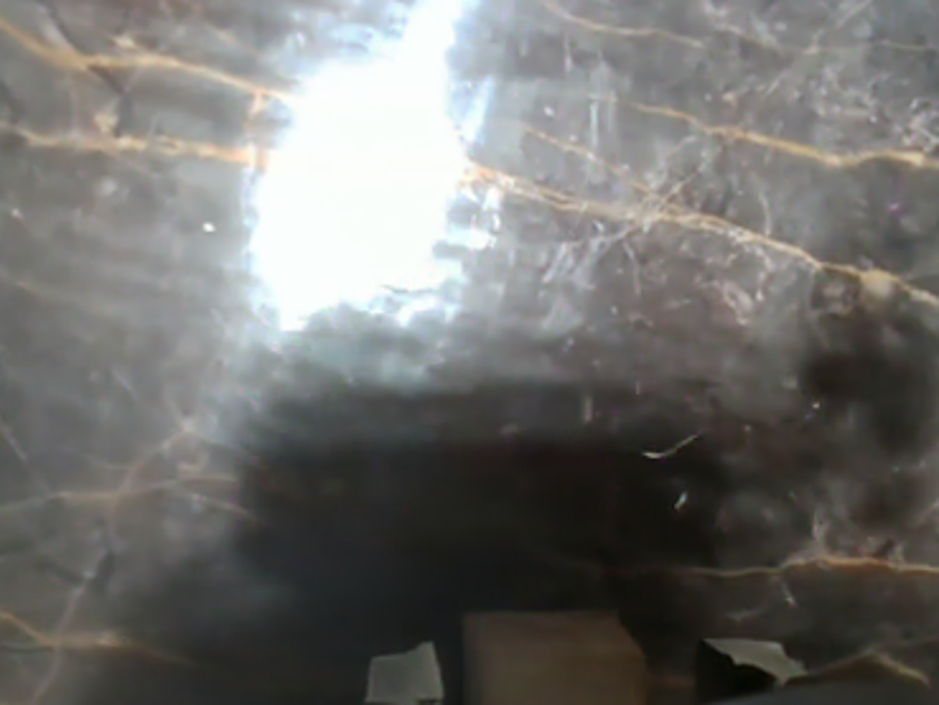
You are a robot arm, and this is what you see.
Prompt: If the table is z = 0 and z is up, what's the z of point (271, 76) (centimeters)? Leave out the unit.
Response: 0.0

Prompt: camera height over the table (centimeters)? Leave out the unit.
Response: 22.9

